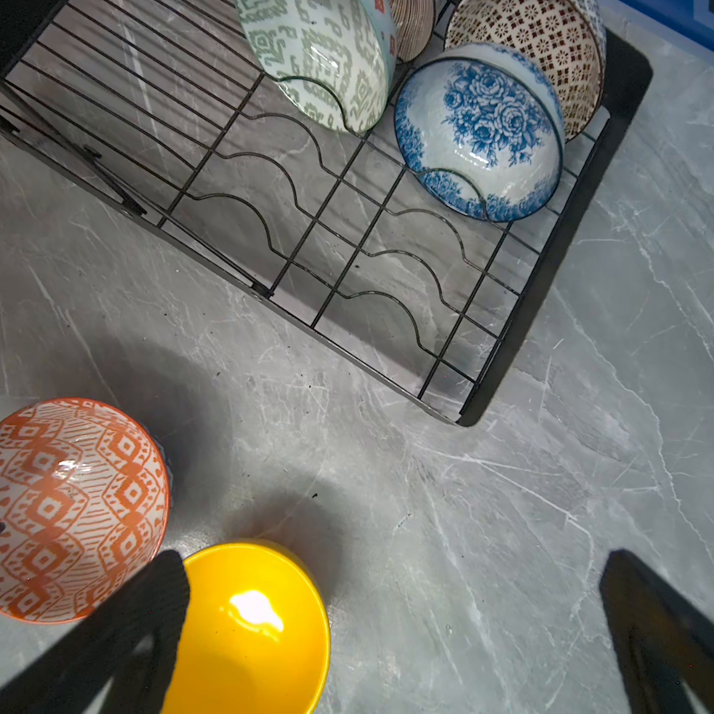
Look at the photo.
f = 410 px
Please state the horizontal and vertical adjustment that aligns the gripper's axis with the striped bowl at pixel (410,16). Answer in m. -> 0.011 meters to the right and 0.144 meters up
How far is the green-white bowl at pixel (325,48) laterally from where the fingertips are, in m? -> 0.053 meters to the left
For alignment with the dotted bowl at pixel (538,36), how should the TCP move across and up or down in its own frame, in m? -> 0.088 meters to the right and 0.129 meters up
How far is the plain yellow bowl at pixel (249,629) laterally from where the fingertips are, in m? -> 0.099 meters to the left
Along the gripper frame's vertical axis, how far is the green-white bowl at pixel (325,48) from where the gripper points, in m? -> 0.131 meters up
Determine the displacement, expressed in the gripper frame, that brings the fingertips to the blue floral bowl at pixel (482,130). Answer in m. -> 0.066 meters to the right, 0.079 meters up and 0.277 meters forward
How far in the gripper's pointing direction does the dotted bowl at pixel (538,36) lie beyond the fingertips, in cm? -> about 23.8 centimeters
